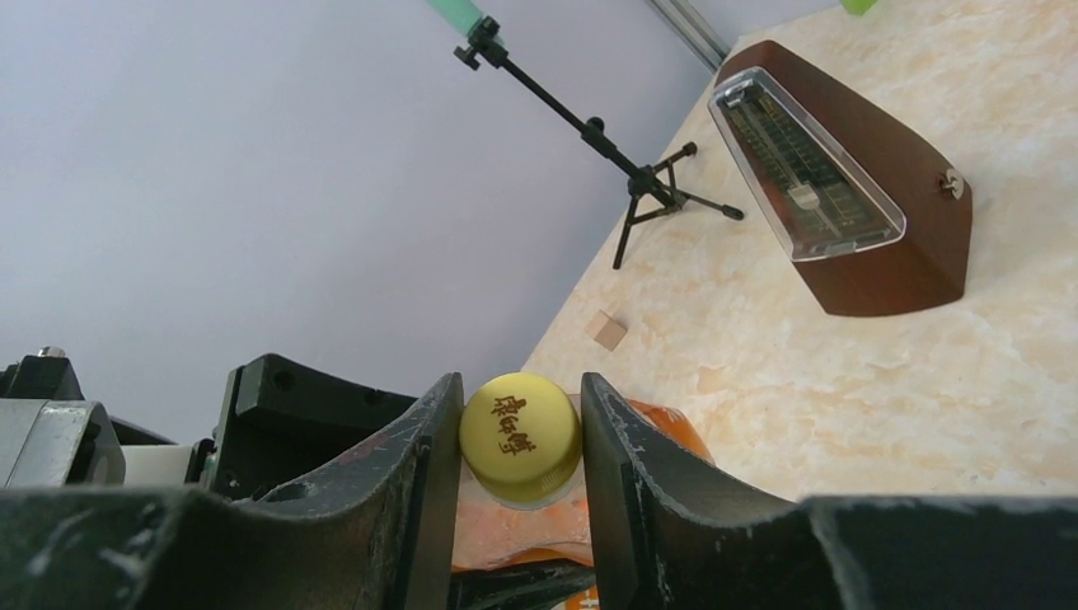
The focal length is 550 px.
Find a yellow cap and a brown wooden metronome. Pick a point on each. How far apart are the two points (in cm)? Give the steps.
Yellow cap: at (518, 420), depth ≈ 13.0 cm
Brown wooden metronome: at (862, 193), depth ≈ 32.9 cm
Gap in the image plane ≈ 22.2 cm
Depth gap = 32.9 - 13.0 = 19.9 cm
Total distance = sqrt(gap in the image plane^2 + depth gap^2) = sqrt(22.2^2 + 19.9^2) = 29.8 cm
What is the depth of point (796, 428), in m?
0.40
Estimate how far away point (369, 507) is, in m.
0.06
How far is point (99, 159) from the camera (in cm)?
60.7
